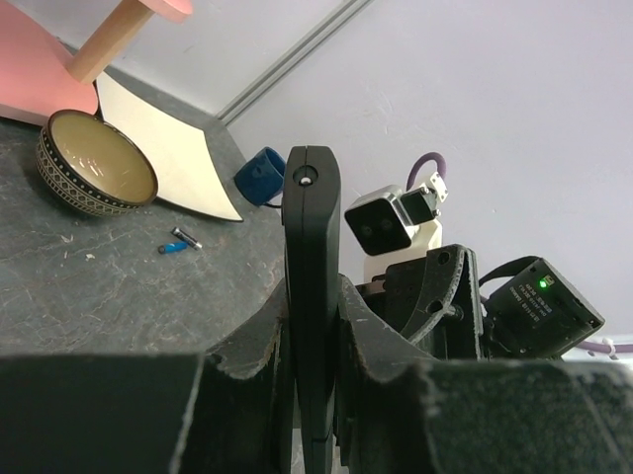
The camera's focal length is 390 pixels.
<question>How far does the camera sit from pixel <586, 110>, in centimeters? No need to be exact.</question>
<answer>70</answer>
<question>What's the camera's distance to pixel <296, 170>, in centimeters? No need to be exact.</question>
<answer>9</answer>
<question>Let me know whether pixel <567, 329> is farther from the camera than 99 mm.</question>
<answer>yes</answer>
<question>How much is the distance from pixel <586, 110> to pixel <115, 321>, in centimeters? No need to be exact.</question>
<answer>81</answer>
